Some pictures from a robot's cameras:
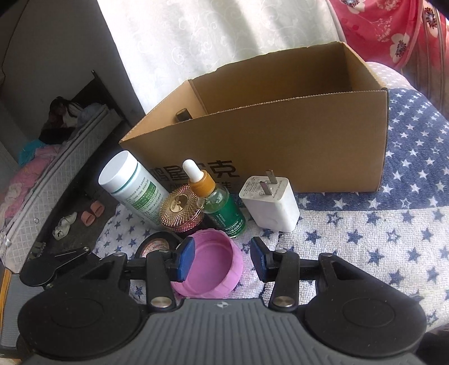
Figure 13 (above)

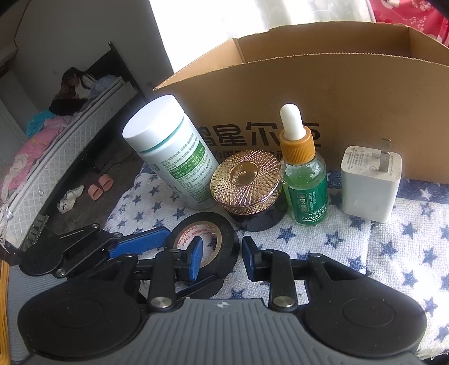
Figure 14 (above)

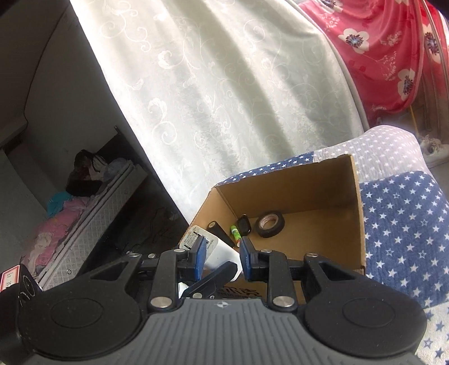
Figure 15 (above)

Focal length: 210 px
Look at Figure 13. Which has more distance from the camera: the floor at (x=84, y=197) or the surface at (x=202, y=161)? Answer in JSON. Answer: {"value": "floor at (x=84, y=197)"}
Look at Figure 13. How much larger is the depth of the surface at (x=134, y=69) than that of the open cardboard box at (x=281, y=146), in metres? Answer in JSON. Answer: {"value_m": 0.219}
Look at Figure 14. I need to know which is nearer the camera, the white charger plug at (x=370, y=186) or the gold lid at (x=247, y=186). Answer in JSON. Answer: {"value": "white charger plug"}
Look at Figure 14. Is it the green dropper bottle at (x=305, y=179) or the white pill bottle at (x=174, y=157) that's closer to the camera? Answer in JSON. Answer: {"value": "green dropper bottle"}
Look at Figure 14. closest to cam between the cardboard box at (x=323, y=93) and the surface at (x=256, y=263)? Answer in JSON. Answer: {"value": "surface at (x=256, y=263)"}
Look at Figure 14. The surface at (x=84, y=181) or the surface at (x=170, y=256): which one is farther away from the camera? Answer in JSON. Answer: {"value": "surface at (x=84, y=181)"}
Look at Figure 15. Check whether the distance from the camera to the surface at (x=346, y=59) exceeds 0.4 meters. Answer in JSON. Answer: {"value": true}
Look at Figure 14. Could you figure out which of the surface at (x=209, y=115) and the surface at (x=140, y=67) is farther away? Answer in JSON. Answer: {"value": "surface at (x=140, y=67)"}
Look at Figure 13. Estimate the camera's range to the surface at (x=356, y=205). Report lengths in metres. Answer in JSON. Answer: {"value_m": 0.172}
